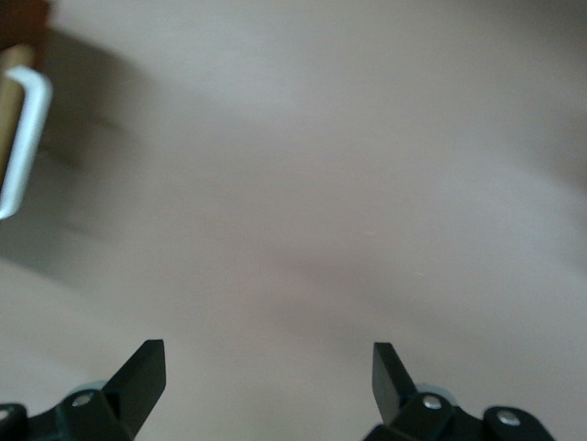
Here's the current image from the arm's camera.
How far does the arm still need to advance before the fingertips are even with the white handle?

23.0 cm

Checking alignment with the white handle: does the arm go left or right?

Left

